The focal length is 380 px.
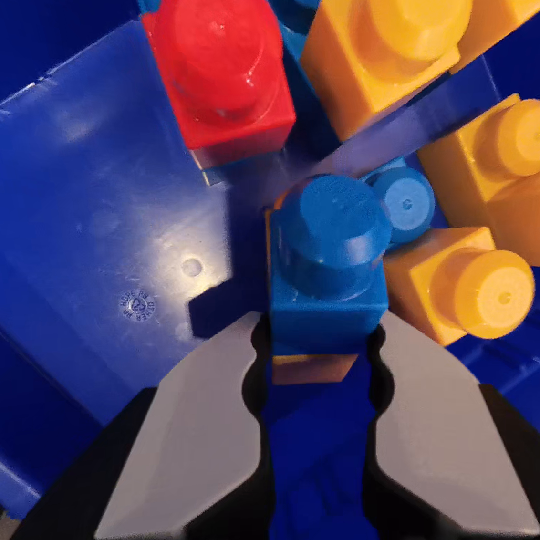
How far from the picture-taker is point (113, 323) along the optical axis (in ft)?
0.63

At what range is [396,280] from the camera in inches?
5.34

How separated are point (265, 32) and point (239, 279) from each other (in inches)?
4.56

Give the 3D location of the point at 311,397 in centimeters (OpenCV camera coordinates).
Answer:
(2.3, 7.0, 20.0)

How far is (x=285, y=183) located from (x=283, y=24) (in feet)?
0.20

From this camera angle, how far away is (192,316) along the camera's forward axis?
0.20m

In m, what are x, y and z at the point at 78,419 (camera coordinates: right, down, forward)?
(-0.091, 0.073, 0.189)

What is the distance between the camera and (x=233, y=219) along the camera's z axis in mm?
193

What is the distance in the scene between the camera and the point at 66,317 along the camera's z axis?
0.19m

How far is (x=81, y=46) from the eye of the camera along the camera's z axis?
0.18 metres

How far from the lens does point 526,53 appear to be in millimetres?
175

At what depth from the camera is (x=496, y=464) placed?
0.06 m

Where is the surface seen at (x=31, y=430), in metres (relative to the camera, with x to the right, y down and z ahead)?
(-0.097, 0.068, 0.164)

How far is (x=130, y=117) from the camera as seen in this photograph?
0.19m

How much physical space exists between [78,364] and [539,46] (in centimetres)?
24.9
